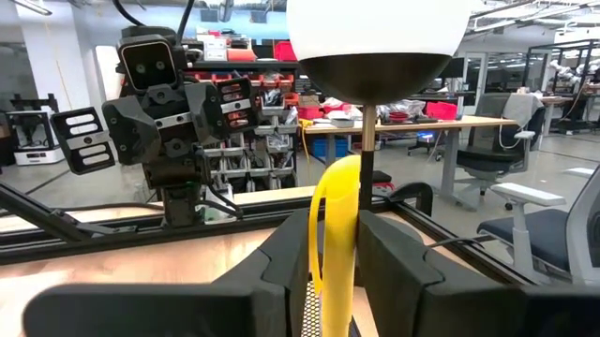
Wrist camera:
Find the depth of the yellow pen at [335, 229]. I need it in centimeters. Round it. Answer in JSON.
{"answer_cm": 11}
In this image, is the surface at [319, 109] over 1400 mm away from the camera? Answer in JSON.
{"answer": true}
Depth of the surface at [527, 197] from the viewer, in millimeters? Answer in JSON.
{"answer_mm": 1130}
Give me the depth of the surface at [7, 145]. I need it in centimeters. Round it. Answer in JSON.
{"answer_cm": 405}
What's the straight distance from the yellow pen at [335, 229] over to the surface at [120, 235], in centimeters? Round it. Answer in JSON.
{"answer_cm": 43}
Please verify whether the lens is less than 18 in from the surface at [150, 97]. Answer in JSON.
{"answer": true}
